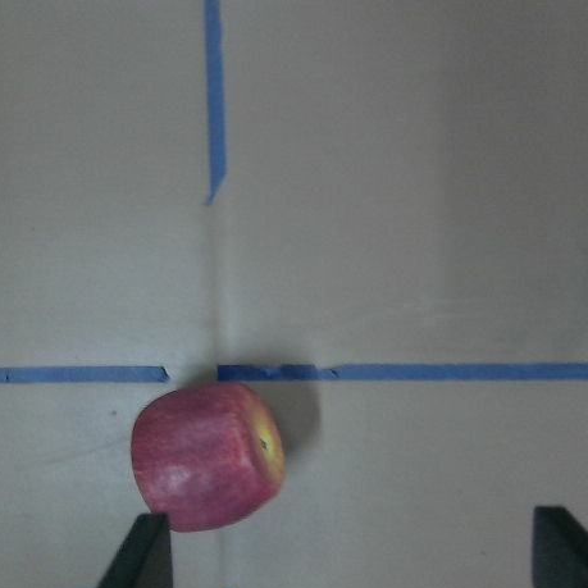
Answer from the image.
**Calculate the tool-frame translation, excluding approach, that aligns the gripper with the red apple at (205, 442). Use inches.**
left: 2.4 in / down: 1.1 in

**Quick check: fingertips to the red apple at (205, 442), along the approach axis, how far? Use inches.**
5.5 in

